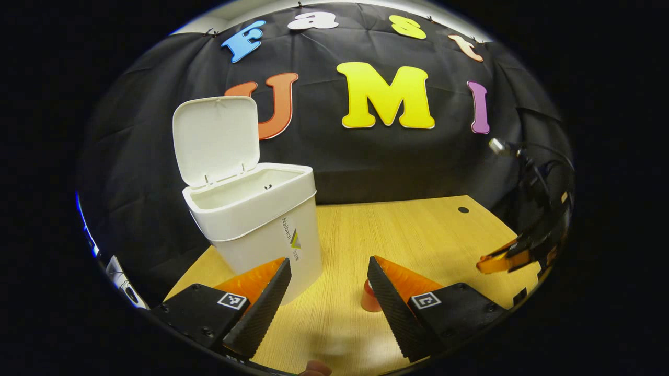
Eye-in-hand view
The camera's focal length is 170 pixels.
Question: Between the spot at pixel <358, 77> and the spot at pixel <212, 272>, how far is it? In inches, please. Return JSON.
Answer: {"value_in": 32.6}

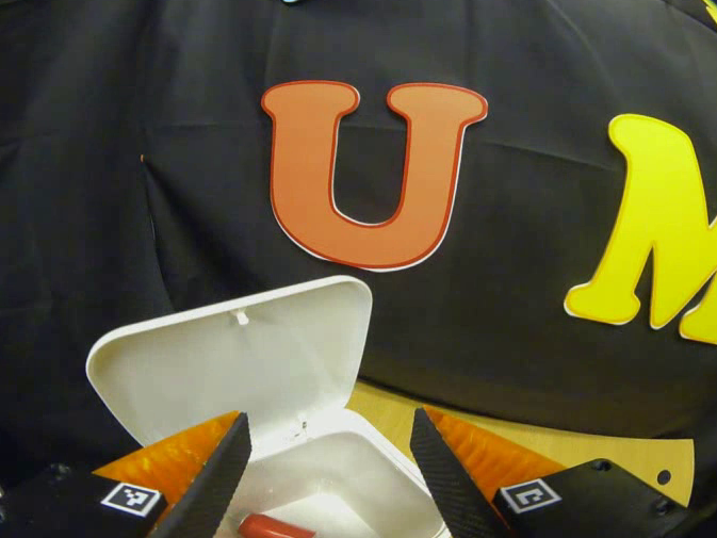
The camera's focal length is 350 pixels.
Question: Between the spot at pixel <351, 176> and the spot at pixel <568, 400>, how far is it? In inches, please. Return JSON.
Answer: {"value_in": 20.3}

